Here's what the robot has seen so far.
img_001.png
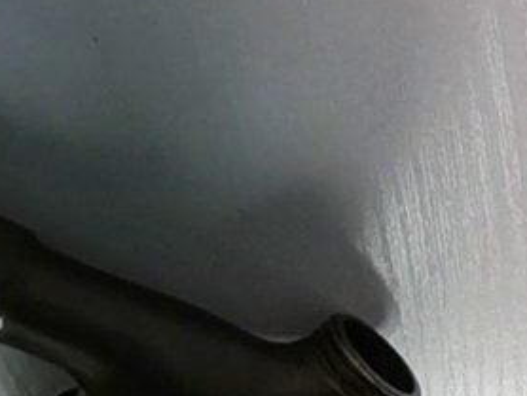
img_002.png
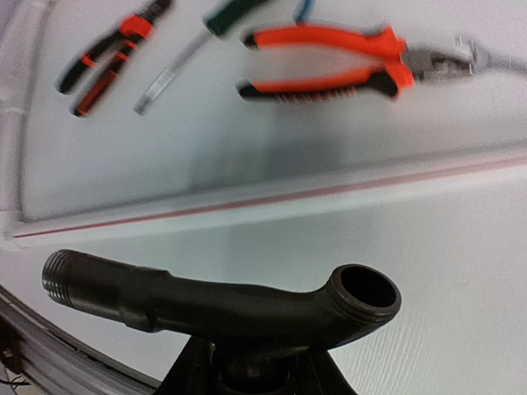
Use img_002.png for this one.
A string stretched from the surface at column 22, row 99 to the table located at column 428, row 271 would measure 52.7 cm.
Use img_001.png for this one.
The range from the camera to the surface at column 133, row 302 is 9.3 cm.
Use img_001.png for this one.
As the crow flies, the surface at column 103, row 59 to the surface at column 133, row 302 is 3.5 cm.
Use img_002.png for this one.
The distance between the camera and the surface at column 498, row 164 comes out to 18.5 cm.
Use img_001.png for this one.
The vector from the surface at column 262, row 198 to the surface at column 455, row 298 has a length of 3.9 cm.
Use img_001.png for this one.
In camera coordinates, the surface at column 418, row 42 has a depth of 8.6 cm.
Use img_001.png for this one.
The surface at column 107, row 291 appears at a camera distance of 9.2 cm.
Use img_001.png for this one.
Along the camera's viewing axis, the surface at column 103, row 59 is 8.5 cm out.
